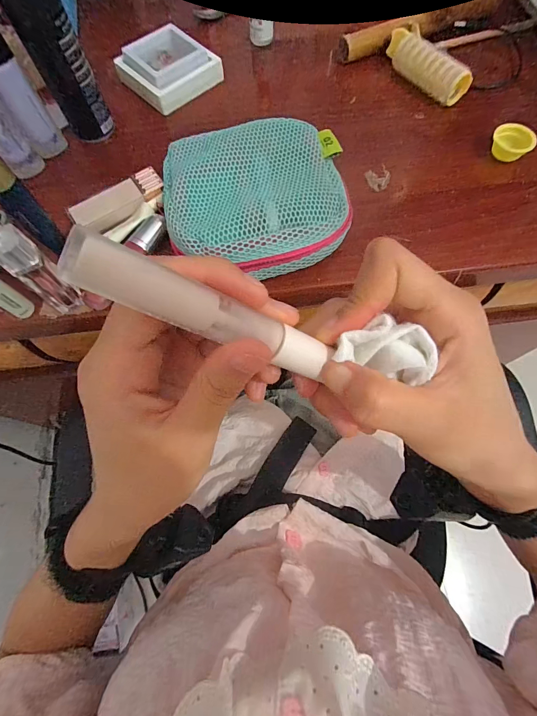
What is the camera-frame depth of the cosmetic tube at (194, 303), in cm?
11.2
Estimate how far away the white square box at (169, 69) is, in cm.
38.2
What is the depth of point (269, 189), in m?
0.271
